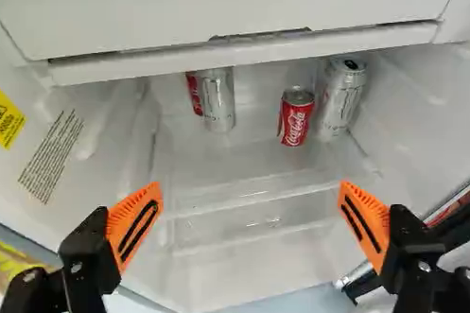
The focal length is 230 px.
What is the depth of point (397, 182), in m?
0.352
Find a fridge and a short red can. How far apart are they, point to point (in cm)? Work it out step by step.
Fridge: pixel (439, 81), depth ≈ 25.9 cm
Short red can: pixel (296, 121), depth ≈ 38.5 cm
Offset across the image ≈ 14.5 cm
Depth offset = 38.5 - 25.9 = 12.6 cm
Distance = √(offset across the image² + depth offset²) = √(14.5² + 12.6²) = 19.2 cm
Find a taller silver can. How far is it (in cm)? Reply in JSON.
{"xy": [340, 102], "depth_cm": 36.6}
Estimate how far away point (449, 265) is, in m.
0.305
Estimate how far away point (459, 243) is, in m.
0.277
